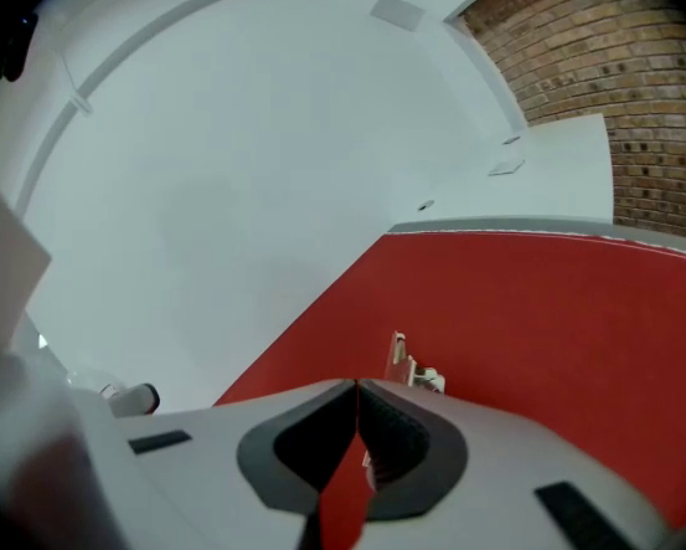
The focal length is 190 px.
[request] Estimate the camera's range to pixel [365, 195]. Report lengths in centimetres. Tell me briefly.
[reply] Pixel [365, 195] sits 63.3 centimetres from the camera.
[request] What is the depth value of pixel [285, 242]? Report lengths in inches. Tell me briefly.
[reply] Pixel [285, 242] lies at roughly 23.4 inches from the camera.
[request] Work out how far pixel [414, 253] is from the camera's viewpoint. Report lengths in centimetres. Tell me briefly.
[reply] Pixel [414, 253] sits 43.2 centimetres from the camera.
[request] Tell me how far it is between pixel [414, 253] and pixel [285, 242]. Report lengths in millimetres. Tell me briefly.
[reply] The real-world distance between pixel [414, 253] and pixel [285, 242] is approximately 396 millimetres.
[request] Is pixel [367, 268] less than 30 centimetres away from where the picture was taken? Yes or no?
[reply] no
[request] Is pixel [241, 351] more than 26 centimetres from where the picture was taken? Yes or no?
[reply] yes
